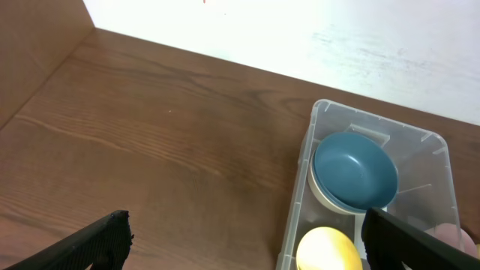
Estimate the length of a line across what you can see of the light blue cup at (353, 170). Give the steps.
Actual size: about 16.0 cm
Endpoints: (353, 133), (353, 214)
Apparent size = 214 - 133 = 81 px
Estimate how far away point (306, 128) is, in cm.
63.3
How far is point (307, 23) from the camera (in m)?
0.56
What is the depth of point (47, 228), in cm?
44.9
